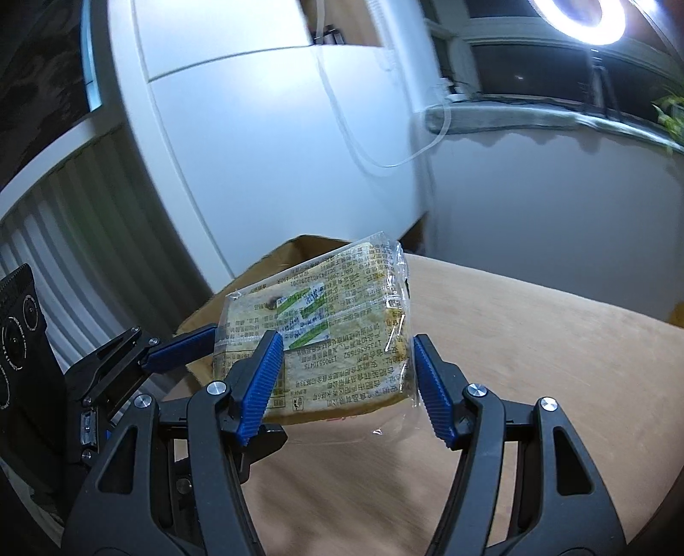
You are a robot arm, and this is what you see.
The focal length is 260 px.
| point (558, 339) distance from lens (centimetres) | 21.1 |
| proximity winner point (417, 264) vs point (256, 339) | point (256, 339) |
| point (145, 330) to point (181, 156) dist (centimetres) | 33.1 |
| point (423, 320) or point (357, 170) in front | point (423, 320) |
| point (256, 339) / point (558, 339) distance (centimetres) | 29.8 |
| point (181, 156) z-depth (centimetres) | 27.4 |
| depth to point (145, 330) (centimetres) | 38.8 |
